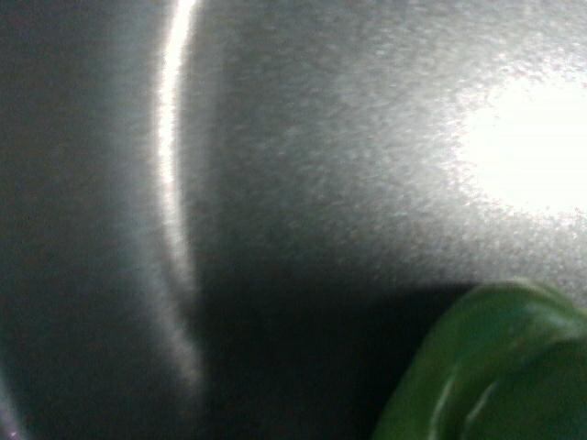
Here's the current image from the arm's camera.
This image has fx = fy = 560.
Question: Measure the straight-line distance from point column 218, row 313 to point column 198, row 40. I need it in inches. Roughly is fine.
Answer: 2

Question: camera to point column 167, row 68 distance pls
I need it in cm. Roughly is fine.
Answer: 11

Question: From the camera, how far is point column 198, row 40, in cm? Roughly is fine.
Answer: 11

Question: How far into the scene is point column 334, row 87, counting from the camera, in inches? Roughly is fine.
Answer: 4

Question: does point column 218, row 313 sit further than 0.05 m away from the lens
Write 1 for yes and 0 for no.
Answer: 1

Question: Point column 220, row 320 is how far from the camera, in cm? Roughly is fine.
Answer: 11

